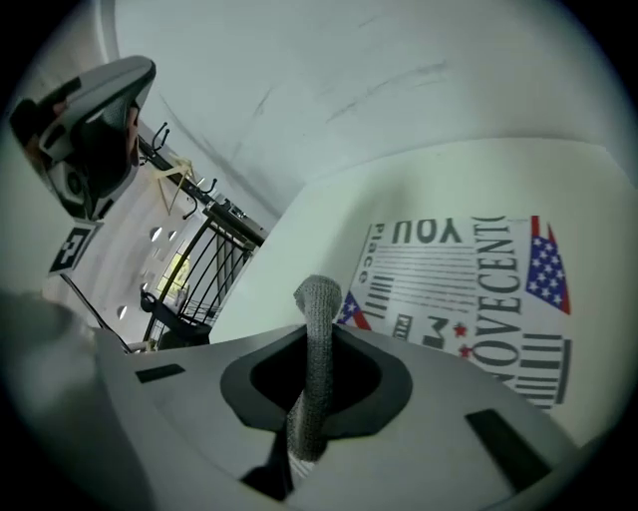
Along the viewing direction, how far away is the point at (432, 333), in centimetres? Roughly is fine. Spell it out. seven centimetres
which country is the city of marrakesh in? marrakesh is in morocco.
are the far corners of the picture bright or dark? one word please dark
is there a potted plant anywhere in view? no, there isn't one
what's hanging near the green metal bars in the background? the bars are black, not green
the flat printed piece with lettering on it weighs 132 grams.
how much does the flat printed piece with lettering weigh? 132 grams
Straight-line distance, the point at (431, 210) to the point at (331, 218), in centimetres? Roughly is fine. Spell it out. eighteen centimetres
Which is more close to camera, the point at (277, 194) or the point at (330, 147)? the point at (330, 147)
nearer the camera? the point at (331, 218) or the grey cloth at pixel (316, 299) the grey cloth at pixel (316, 299)
